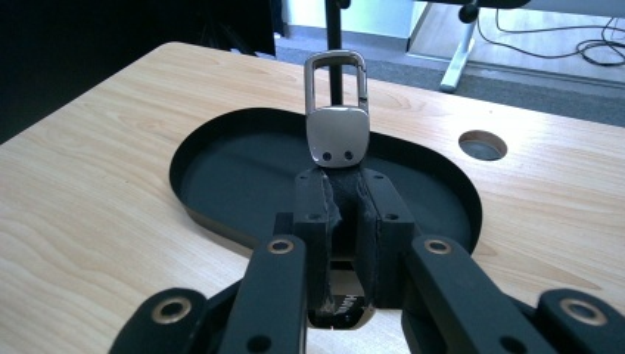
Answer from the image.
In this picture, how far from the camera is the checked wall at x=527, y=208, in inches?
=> not in this picture
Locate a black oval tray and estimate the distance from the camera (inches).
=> x=221, y=170, 13.8 inches
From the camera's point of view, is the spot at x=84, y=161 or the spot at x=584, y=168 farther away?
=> spot at x=84, y=161
